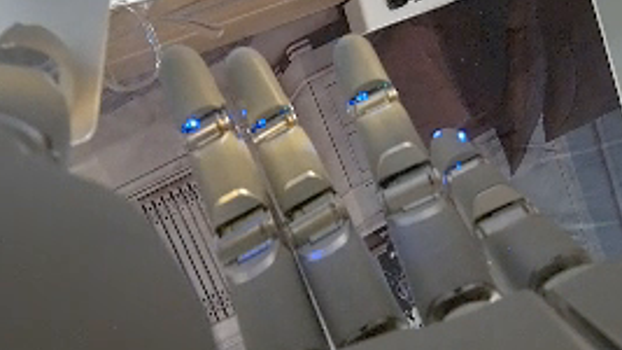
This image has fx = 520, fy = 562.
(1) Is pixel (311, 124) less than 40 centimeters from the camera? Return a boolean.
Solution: false
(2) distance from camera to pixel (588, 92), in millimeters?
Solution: 815 millimeters
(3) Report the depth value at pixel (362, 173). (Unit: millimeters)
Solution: 760 millimeters
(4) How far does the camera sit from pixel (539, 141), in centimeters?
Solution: 81.8 centimeters
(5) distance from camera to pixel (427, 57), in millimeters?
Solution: 772 millimeters
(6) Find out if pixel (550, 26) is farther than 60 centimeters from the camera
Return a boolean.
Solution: true
